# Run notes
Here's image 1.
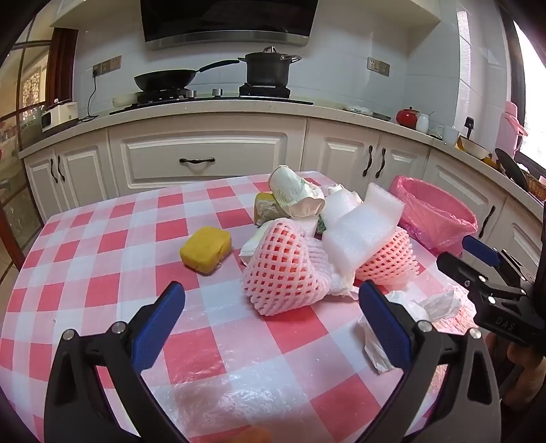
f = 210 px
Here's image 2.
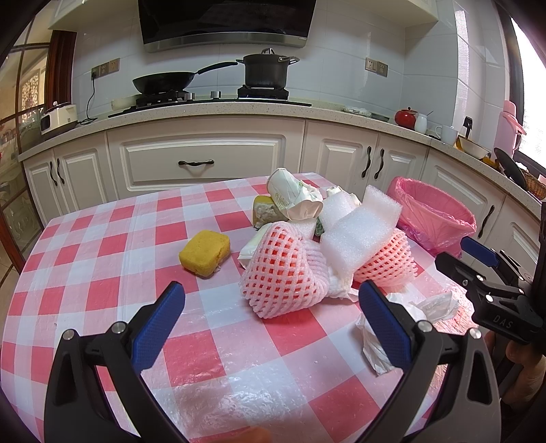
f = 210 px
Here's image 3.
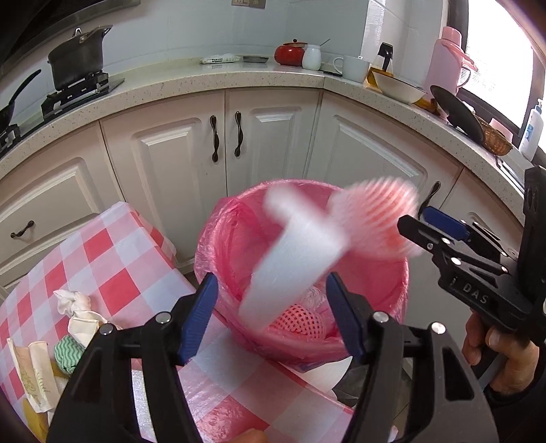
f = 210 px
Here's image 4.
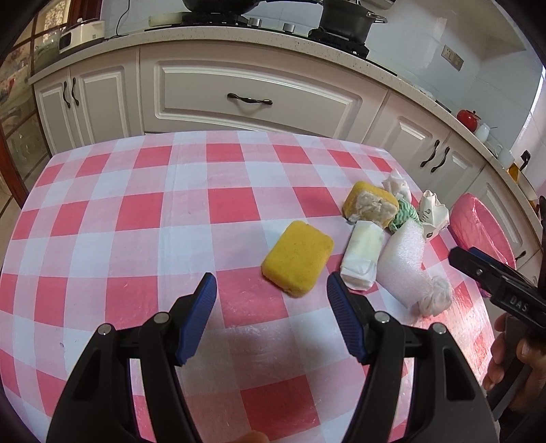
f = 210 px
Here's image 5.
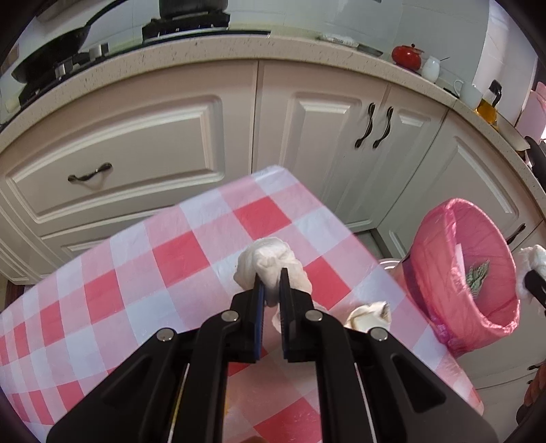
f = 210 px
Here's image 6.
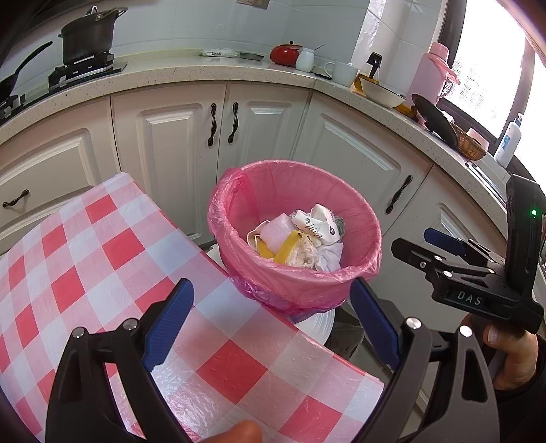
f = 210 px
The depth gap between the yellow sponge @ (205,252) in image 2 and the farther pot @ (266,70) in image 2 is 17 inches.
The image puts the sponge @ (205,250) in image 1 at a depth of 10 inches.
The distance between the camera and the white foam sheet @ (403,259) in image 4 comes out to 7 inches.
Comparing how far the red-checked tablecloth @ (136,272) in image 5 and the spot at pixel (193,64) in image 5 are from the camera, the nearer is the red-checked tablecloth @ (136,272) in image 5.
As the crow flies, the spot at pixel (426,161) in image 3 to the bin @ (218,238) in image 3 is 18 inches.
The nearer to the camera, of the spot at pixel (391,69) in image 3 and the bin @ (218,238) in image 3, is the bin @ (218,238) in image 3.
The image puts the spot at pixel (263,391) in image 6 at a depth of 7 inches.
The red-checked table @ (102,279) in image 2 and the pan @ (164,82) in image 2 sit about 33 inches from each other.
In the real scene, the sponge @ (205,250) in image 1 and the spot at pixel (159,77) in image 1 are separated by 33 inches, point to point.
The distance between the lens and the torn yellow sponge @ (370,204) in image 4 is 9 inches.
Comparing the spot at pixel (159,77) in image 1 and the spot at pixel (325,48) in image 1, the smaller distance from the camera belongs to the spot at pixel (159,77) in image 1.
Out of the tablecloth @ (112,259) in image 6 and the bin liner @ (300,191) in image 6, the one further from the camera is the bin liner.
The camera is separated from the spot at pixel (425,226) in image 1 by 14 inches.
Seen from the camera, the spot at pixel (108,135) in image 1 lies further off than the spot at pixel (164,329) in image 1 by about 19 inches.
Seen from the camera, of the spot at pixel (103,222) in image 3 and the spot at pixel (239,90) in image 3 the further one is the spot at pixel (239,90) in image 3.
